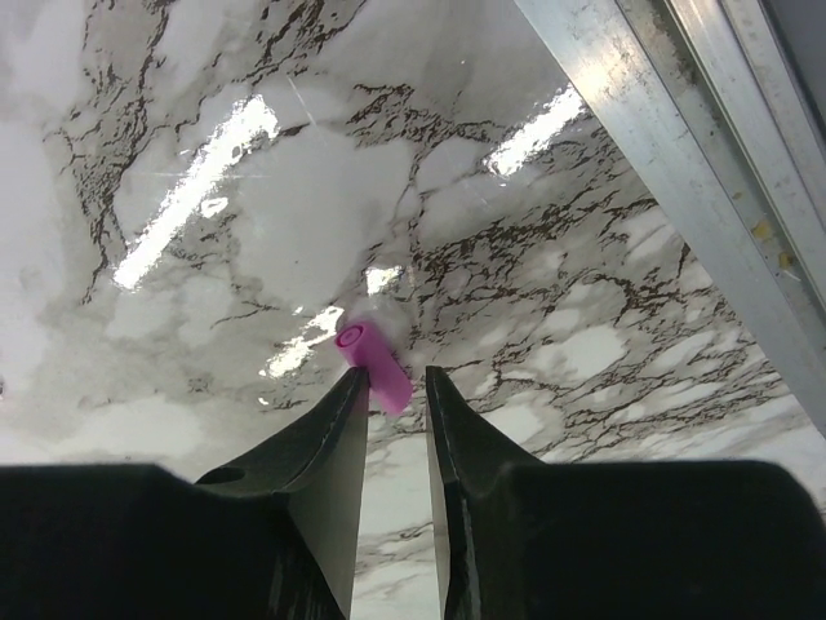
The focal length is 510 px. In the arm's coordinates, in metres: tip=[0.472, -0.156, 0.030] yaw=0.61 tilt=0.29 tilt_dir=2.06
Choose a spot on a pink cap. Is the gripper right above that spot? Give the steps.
Pink cap: pixel (363, 345)
Going straight down, the gripper lands at: (395, 354)
Error right in the picture ≈ -0.010 m
Error up in the picture ≈ 0.005 m
Picture right, in the arm's axes = (cos(yaw), sin(yaw)) = (cos(0.61), sin(0.61)) = (0.820, 0.573)
Picture up, in the arm's axes = (-sin(yaw), cos(yaw)) = (-0.573, 0.820)
Move = error right * picture right + error up * picture up = -0.010 * (0.820, 0.573) + 0.005 * (-0.573, 0.820) = (-0.011, -0.002) m
Goal = tip + move = (0.472, -0.156) + (-0.011, -0.002) = (0.461, -0.158) m
Length of the move = sqrt((-0.011)^2 + (-0.002)^2) = 0.011 m
Lined up (within 0.02 m)? 0.011 < 0.02, so yes
